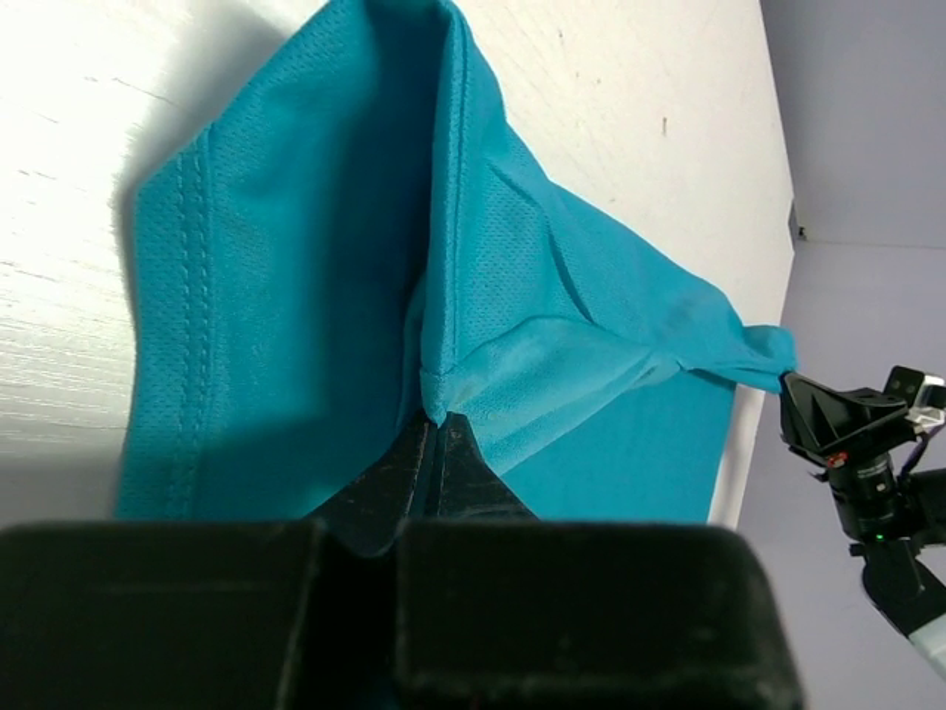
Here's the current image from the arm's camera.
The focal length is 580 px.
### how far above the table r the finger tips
~3.1 centimeters

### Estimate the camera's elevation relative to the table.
~11.9 centimeters

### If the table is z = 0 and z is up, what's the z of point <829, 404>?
~8.8 centimeters

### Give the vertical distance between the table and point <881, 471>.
~13.9 centimeters

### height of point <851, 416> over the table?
~10.7 centimeters

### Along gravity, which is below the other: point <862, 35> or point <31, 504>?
point <31, 504>

